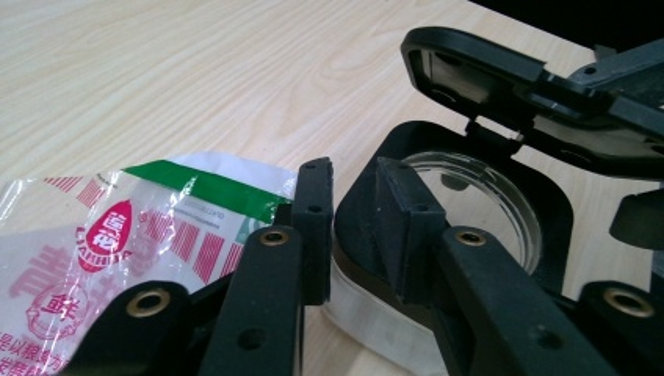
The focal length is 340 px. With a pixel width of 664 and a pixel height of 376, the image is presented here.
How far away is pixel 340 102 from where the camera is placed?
268mm

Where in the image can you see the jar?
(470, 212)

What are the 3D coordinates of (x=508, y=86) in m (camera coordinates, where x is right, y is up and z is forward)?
(0.053, 0.031, 0.102)

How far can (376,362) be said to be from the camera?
0.539 ft

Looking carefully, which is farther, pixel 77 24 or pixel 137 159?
pixel 77 24

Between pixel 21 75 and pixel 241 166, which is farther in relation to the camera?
pixel 21 75

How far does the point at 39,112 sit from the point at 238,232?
0.209 metres

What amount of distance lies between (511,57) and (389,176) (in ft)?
0.157

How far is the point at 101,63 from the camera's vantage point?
0.266m

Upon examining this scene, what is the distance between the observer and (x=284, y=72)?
0.927 feet

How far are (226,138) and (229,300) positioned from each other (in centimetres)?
19.4

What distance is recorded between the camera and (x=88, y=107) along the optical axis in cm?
23.8

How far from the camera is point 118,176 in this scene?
0.490 ft

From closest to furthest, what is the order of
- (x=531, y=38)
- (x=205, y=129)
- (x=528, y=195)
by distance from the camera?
(x=528, y=195) < (x=205, y=129) < (x=531, y=38)

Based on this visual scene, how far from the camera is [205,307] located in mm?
65

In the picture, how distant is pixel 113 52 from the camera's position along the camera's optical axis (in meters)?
0.276

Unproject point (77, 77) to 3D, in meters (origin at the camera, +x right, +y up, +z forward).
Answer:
(-0.192, 0.084, 0.254)

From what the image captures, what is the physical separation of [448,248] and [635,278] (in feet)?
0.709
